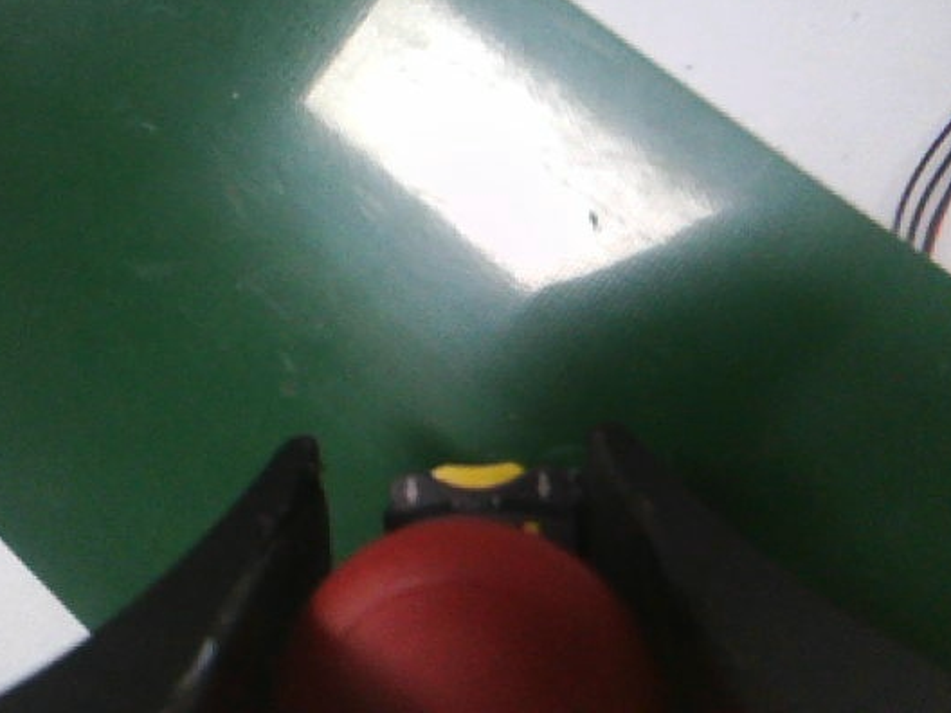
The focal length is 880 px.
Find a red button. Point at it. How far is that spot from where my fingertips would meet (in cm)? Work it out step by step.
Where the fingertips would meet: pixel (469, 503), depth ≈ 11.7 cm
Red button: pixel (470, 625), depth ≈ 8.4 cm
Ahead = object depth − fingertip depth = 8.4 − 11.7 = -3.3 cm
Right of the fingertips ≈ -0.1 cm
Down from the fingertips ≈ 0.3 cm
Straight-line distance = √(ahead² + right² + down²) = √((-3.3)² + (-0.1)² + 0.3²) = 3.3 cm
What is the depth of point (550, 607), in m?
0.087
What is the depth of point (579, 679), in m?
0.082
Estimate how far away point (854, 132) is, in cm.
21.4
